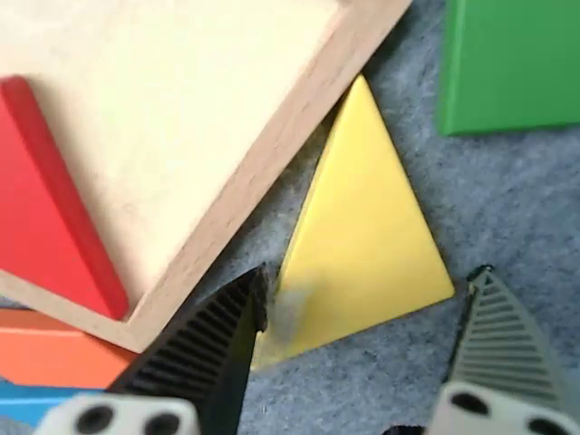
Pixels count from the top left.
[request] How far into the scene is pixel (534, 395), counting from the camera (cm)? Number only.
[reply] 7.3
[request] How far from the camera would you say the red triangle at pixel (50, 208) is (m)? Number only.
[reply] 0.098
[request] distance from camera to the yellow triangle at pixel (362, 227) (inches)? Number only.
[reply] 4.1
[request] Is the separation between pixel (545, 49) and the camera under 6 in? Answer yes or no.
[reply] yes
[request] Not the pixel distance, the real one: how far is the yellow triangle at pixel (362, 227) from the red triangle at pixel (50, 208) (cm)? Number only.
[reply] 7.6
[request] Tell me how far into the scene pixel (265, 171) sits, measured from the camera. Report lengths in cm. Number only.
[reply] 9.7
